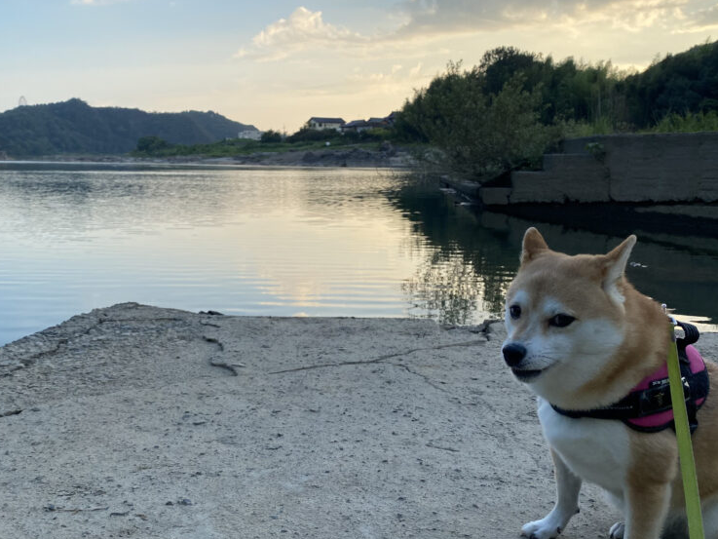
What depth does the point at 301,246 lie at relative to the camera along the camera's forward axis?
1295 centimetres

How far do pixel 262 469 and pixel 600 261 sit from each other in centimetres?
197

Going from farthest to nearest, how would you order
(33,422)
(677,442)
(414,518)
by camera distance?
(33,422) > (414,518) > (677,442)

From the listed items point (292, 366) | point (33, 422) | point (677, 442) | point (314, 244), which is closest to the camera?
point (677, 442)

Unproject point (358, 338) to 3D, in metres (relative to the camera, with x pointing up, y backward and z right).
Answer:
(-0.61, -5.70, -0.01)

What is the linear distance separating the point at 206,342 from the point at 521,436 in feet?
9.57

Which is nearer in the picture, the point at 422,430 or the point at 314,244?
the point at 422,430

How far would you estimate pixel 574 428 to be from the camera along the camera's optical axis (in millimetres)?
2140

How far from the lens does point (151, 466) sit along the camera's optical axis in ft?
10.6

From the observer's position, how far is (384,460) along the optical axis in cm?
338

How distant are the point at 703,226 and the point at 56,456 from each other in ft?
47.9

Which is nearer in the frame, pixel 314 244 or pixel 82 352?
pixel 82 352

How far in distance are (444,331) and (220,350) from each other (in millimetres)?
2045

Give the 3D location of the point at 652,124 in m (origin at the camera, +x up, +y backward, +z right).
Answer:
(6.19, -28.12, 12.47)

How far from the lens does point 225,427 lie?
3759mm

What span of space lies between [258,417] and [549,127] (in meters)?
19.5

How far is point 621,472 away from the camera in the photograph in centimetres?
213

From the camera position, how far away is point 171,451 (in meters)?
3.42

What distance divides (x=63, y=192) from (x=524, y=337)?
28961mm

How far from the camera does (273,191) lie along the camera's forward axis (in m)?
29.6

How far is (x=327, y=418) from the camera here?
3918mm

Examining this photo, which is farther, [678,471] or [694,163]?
[694,163]

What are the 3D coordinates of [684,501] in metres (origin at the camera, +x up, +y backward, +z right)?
(-0.80, -2.28, 1.12)
